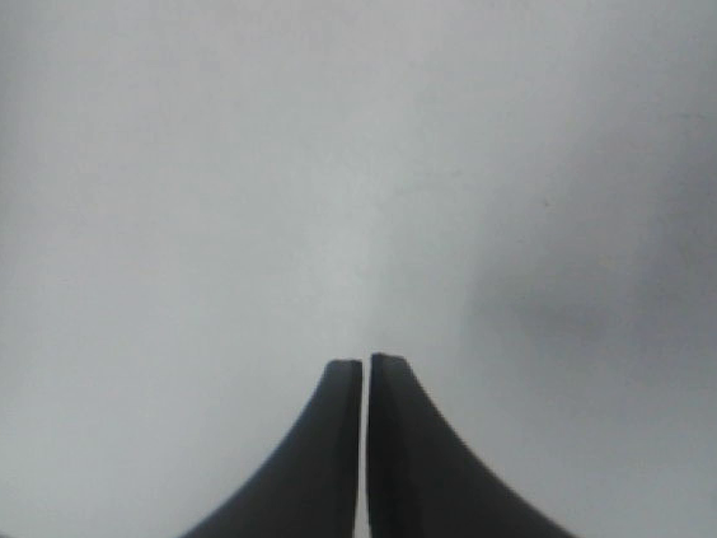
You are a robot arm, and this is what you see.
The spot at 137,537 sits 218 millimetres from the camera.
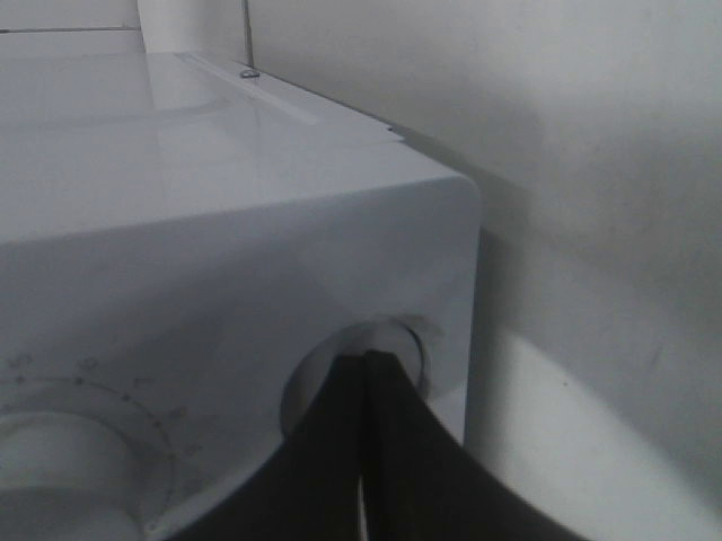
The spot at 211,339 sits 102 millimetres from the camera.
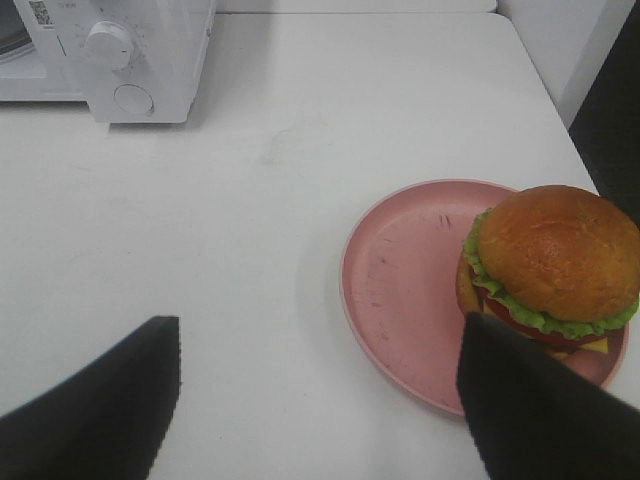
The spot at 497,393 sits 100 millimetres from the camera.
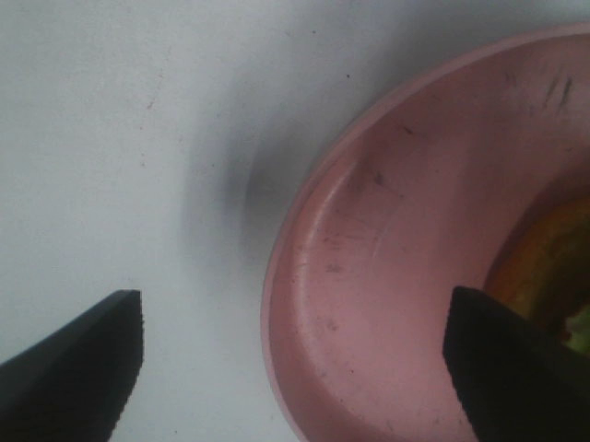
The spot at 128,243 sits 158 millimetres from the camera.
